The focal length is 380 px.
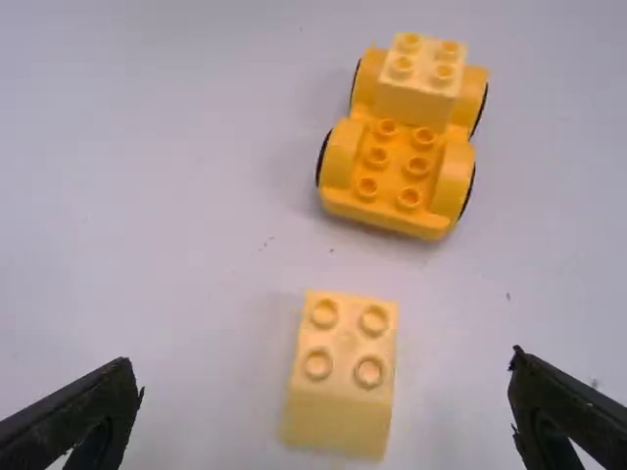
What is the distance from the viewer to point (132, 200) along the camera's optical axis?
0.569ft

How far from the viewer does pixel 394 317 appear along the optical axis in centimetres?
12.6

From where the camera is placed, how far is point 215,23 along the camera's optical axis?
235 millimetres

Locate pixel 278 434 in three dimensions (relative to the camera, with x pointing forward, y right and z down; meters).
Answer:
(0.128, -0.015, 0.066)

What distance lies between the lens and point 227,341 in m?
0.143

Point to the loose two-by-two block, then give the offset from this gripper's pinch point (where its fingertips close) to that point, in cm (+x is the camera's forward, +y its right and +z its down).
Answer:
(343, 376), offset (2.3, 0.6, 0.8)

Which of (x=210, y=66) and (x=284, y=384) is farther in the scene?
(x=210, y=66)

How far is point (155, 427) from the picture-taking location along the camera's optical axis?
12.9 centimetres

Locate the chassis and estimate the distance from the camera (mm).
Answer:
(397,166), 154 mm

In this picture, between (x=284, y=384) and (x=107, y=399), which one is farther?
(x=284, y=384)

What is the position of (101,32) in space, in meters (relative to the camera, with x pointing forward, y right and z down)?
(0.232, -0.135, -0.126)

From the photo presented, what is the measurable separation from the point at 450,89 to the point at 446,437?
0.419 feet

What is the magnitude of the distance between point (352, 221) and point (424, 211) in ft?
0.111

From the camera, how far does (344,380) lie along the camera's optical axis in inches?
4.63

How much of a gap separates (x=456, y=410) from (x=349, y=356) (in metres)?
0.045

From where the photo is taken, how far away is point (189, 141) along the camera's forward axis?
0.623 feet

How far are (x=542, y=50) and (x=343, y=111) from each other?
12.7 cm

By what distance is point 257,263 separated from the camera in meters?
0.158

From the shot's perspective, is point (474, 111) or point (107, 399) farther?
point (474, 111)
